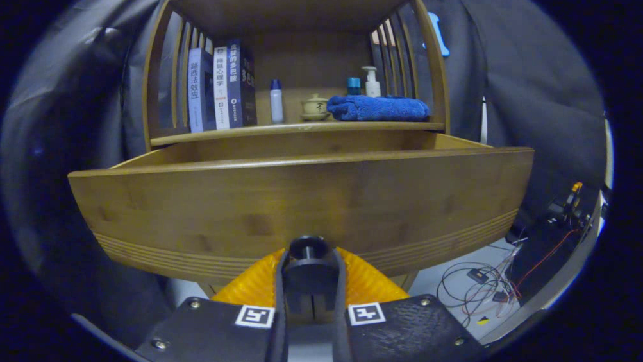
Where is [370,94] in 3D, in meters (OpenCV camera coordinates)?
(0.147, -0.286, 0.548)

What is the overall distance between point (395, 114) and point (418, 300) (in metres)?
0.357

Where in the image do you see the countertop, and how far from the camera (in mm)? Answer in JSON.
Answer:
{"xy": [293, 129], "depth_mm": 303}

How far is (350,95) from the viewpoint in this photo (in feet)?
1.250

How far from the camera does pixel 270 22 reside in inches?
16.65

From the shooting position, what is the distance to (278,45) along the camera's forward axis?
53.3cm

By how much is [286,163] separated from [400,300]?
0.351 feet

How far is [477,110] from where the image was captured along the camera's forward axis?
770mm

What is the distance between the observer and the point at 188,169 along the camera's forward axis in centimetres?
12.2

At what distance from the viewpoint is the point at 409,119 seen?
362mm

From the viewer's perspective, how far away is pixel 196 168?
123 millimetres

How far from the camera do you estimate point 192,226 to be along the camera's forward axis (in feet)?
0.456

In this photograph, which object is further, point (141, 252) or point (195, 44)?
point (195, 44)

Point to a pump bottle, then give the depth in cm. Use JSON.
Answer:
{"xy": [370, 81], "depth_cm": 54.2}

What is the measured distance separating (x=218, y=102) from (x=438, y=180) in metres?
0.485

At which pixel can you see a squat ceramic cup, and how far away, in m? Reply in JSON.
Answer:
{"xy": [315, 106], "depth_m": 0.522}

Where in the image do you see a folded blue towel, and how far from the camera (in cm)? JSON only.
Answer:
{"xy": [377, 108], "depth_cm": 34.2}

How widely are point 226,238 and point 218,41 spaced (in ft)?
2.353

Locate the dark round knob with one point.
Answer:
(308,249)

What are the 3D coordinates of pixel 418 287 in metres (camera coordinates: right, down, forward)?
(0.401, 0.500, 0.679)

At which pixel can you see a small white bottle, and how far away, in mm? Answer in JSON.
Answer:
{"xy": [275, 100], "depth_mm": 509}

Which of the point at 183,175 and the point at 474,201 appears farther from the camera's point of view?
the point at 474,201
